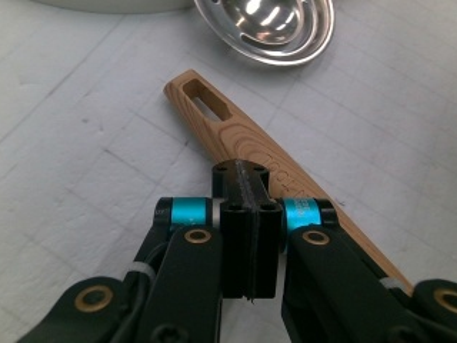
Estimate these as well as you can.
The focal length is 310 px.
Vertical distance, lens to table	11.1 centimeters
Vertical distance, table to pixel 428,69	0.0 centimeters
